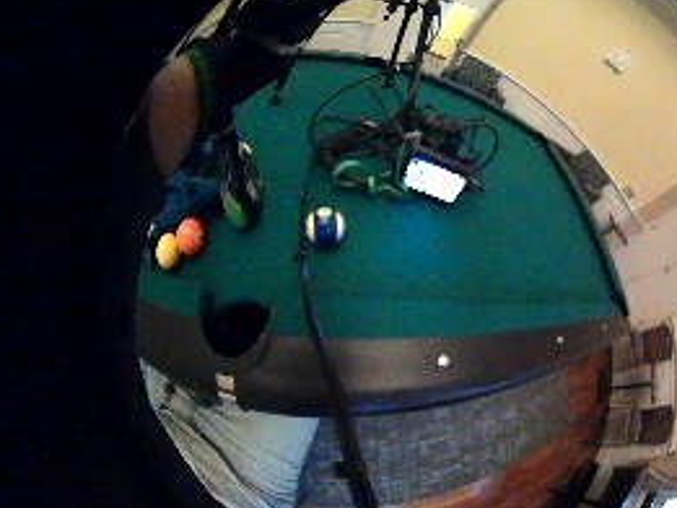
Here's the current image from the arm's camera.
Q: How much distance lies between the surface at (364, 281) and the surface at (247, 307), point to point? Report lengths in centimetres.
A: Somewhere around 19.1 cm.
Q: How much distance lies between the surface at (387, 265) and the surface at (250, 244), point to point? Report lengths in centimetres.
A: Somewhere around 24.7 cm.
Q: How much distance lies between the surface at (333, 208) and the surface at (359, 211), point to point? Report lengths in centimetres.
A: Somewhere around 5.1 cm.
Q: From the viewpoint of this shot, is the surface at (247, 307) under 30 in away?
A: yes
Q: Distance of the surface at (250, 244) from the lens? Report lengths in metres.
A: Its depth is about 0.353 m.
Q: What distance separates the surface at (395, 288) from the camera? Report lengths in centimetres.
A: Maybe 31.6 cm.
